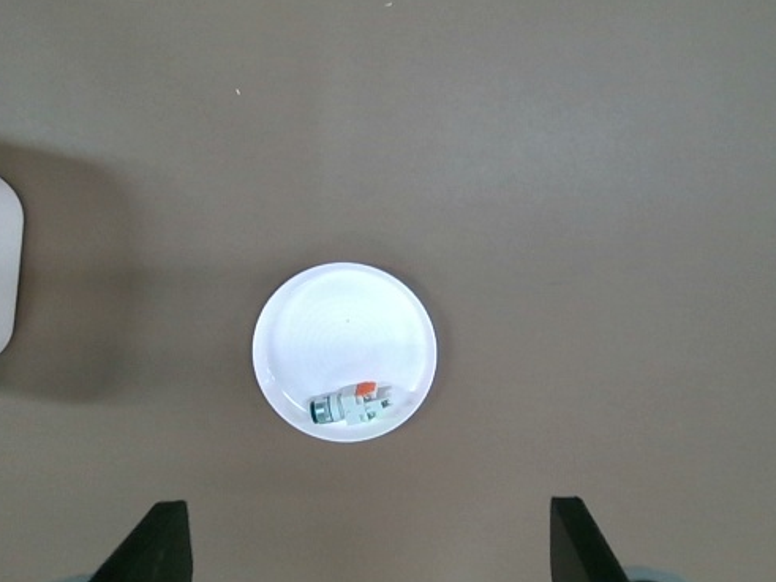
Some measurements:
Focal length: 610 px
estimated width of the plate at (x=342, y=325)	18.4 cm.
